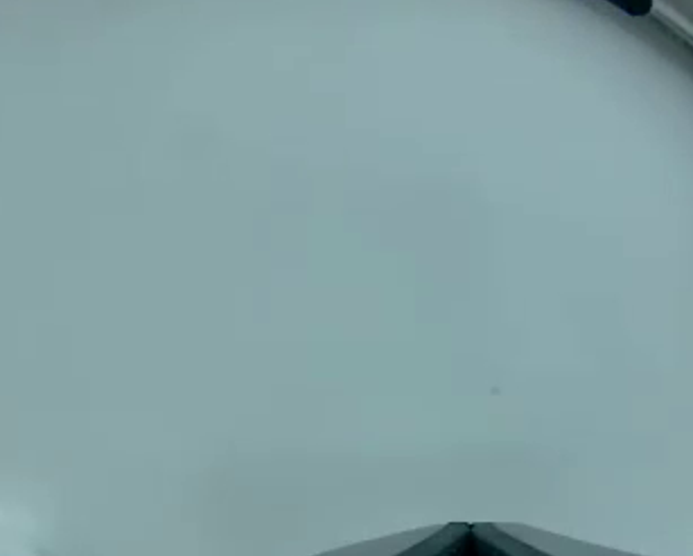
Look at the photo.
Camera distance of the surface at (400, 91) (cm)? Leave out the unit. -> 69.3
Estimate how far the surface at (547, 44) lies from the surface at (344, 489) in the physical scene. I need it in cm. Leave out the unit. -> 121.5
Would you say the surface at (547, 44) is behind the surface at (326, 403), depth-wise, from the camera's view? Answer yes or no. -> yes
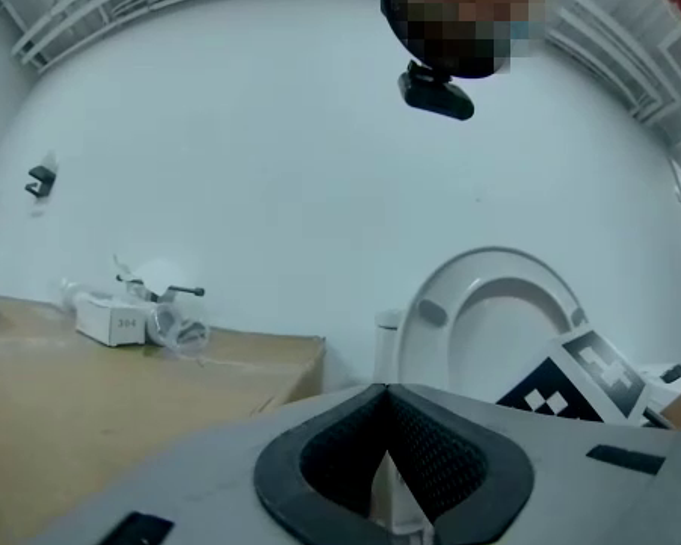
Camera distance of the surface at (197, 335) (cm)? Leave out the unit. -> 34.2
Estimate how far the surface at (236, 135) lies from the surface at (452, 142) in the physical scene. I need it in cm. Leave out the unit. -> 63.8
Would you say the surface at (384, 400) is behind the surface at (236, 135), depth-wise, from the camera's view? Answer yes or no. -> no
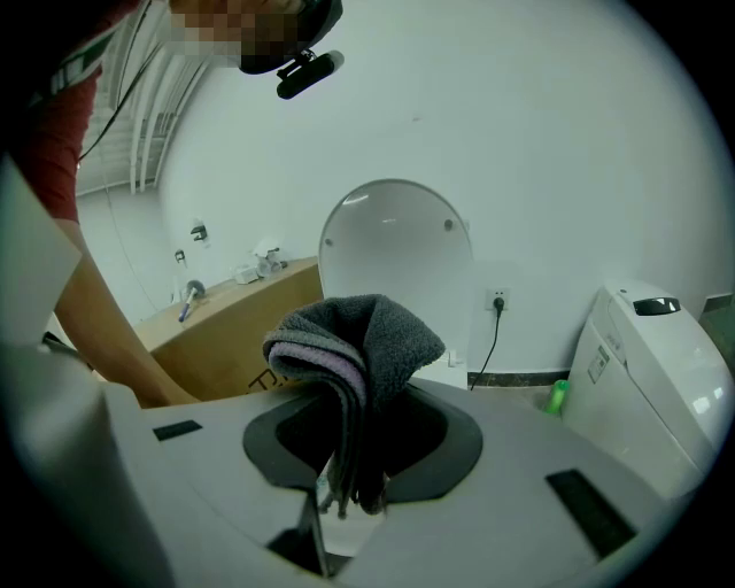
Camera distance of the surface at (307, 195) (cm)? Leave out the unit. -> 62.3
Estimate how far the surface at (386, 217) lies from the surface at (400, 222) in the physical scene. I need it in cm. Leave out the unit. -> 3.1
Would you say the surface at (400, 222) is behind the surface at (502, 292), depth-wise, from the camera's view? Answer yes or no. -> no
